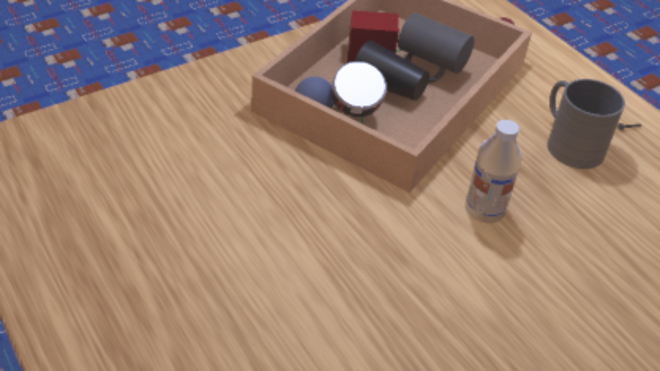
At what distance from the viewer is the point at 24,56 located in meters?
2.77

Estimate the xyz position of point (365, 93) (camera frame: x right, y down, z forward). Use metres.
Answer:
(0.055, -0.144, 1.384)

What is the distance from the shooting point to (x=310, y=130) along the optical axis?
4.569 ft

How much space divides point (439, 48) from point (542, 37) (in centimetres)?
28.3

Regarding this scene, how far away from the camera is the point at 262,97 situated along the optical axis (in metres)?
1.41

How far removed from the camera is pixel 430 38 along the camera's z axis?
4.873 feet

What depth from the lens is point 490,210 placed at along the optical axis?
1.30 metres

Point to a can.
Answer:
[357,89]

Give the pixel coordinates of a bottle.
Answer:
(495, 174)

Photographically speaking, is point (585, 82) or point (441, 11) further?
point (441, 11)

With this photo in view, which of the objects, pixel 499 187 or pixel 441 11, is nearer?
pixel 499 187

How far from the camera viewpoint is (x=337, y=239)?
126.8 centimetres

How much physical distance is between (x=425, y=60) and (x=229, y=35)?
1472 mm

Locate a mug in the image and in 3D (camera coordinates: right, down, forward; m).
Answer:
[435,44], at (0.175, -0.235, 1.482)

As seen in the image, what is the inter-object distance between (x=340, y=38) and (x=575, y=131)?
1.486 ft

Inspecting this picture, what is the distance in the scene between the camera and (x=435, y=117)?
147.0 centimetres

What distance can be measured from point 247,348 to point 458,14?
2.513 feet

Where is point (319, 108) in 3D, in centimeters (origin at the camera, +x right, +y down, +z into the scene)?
(-1.5, -11.9, 135.3)

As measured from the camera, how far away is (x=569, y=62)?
161.2 cm

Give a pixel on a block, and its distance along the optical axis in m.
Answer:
[371,30], 1.502 m
